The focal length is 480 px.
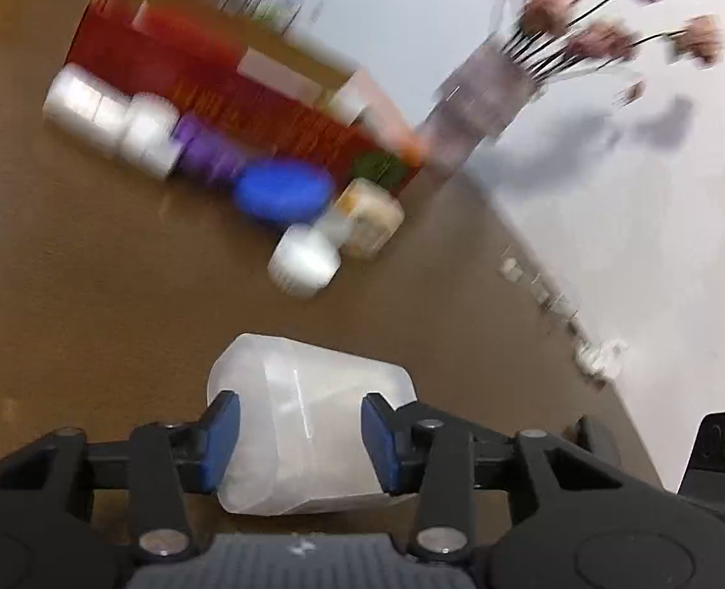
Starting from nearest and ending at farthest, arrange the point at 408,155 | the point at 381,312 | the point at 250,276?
1. the point at 250,276
2. the point at 381,312
3. the point at 408,155

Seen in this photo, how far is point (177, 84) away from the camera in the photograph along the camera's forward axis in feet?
1.013

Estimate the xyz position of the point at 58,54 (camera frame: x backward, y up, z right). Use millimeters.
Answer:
(-283, 192, -235)

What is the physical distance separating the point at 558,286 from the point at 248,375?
759mm

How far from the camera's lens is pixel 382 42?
54.87 inches

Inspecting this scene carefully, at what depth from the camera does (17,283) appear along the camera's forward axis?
16.1 centimetres

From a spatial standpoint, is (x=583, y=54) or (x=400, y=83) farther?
(x=400, y=83)

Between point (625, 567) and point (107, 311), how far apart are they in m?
0.205

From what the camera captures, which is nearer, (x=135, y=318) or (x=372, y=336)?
(x=135, y=318)

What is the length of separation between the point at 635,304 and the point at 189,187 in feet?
2.266

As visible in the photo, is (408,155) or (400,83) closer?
(408,155)

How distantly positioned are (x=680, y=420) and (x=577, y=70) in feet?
2.240

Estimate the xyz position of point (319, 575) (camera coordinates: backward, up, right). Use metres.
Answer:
(-0.052, -0.036, -0.004)

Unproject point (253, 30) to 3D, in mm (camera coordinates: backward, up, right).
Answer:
(-489, 313, -121)

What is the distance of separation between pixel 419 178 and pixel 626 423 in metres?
0.471

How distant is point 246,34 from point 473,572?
573mm

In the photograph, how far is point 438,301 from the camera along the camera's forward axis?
0.418 meters

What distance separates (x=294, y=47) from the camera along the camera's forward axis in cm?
52.4

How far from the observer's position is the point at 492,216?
0.815m

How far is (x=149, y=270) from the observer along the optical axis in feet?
0.721

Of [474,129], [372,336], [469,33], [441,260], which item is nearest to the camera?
[372,336]

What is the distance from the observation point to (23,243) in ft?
0.571

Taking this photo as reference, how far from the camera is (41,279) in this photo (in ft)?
0.563
